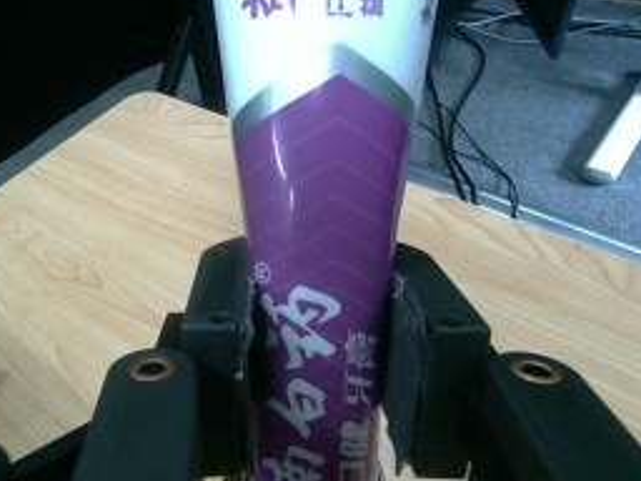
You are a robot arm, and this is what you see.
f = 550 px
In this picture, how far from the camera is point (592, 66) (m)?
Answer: 1.596 m
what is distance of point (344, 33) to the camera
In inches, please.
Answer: 2.9 in
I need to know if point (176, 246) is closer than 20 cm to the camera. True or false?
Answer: false
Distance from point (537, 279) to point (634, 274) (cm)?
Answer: 5.7 cm
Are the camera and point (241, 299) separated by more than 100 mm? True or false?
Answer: false
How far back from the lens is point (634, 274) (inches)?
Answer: 13.8 in
